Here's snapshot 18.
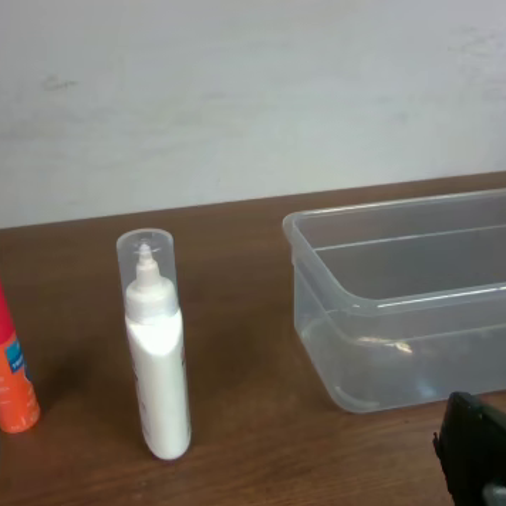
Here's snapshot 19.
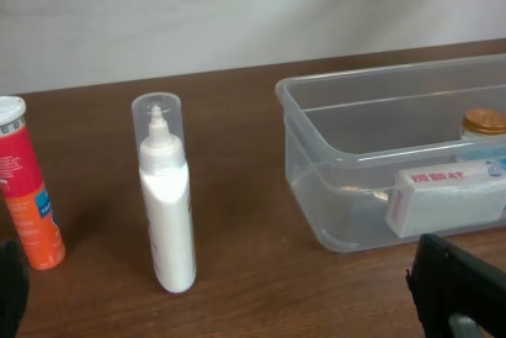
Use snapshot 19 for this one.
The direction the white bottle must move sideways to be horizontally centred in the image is right.
